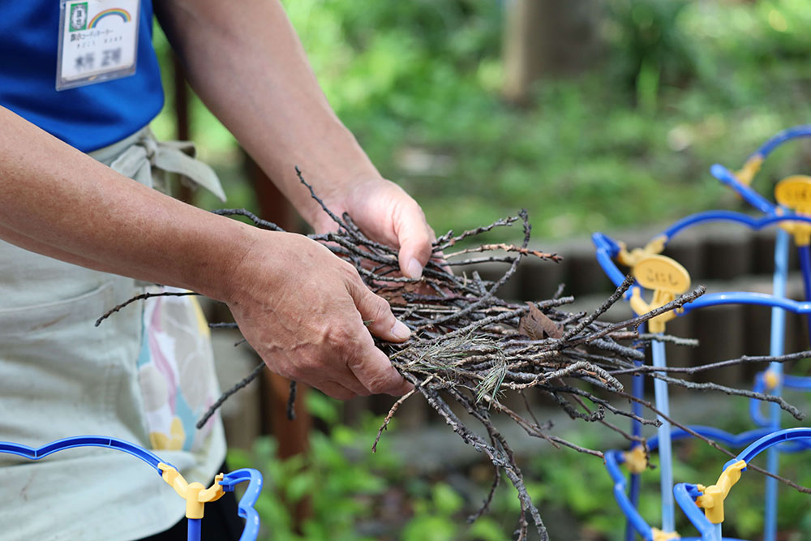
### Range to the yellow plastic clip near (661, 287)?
~1.20 m

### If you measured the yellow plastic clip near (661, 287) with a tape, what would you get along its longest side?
~0.07 m

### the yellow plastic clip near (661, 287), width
~0.05 m

